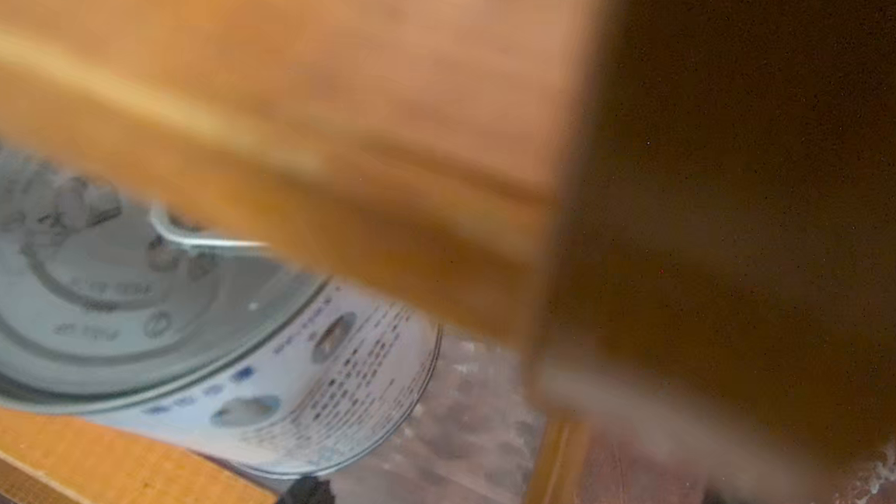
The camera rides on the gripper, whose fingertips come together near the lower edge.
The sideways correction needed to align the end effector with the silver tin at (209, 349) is 4.6 centimetres left.
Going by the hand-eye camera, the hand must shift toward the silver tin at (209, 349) up.
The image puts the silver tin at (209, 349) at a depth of 7.7 centimetres.
